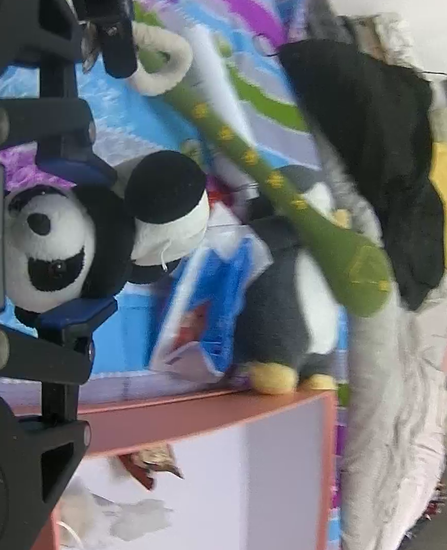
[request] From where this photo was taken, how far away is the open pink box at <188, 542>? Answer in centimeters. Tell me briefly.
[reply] Close to 36.5cm.
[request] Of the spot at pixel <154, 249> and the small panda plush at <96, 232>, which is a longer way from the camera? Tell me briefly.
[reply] The spot at pixel <154, 249> sits farther back.
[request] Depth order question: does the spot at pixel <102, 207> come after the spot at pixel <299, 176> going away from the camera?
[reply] No.
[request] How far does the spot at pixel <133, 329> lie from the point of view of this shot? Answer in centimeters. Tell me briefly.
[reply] Looks like 35.1cm.
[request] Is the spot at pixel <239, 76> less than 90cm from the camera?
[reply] Yes.
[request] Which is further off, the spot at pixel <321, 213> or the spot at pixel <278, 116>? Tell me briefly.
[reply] The spot at pixel <278, 116>.
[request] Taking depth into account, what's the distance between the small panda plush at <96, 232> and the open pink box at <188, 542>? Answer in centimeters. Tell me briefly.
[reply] approx 40.3cm
